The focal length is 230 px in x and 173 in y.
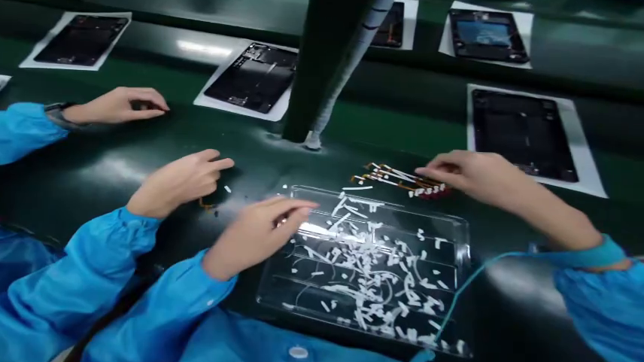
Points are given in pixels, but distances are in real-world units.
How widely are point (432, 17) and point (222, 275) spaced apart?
2.985 feet

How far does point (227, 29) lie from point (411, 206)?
2.244 feet

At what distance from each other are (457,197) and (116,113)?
1.999 ft

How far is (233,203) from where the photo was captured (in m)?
0.38

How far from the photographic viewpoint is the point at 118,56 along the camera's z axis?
16.80 inches

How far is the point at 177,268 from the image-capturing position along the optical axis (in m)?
0.26

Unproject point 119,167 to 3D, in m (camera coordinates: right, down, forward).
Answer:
(-0.379, -0.027, 0.364)

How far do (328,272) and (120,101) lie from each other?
0.49 metres

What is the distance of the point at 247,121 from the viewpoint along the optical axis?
16.76 inches

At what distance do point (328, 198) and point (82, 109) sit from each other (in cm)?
45.9

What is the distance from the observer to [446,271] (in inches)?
16.75

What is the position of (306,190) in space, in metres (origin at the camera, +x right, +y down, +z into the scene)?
(-0.028, 0.020, 0.411)

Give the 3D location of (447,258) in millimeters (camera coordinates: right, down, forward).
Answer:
(175, 147, 432)

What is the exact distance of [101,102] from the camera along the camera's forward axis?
0.29 m

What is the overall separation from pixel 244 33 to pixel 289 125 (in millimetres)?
425

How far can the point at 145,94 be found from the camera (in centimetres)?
33.1

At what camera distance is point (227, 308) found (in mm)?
343

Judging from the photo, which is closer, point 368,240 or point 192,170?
point 192,170

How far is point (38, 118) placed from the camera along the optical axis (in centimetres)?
25.7
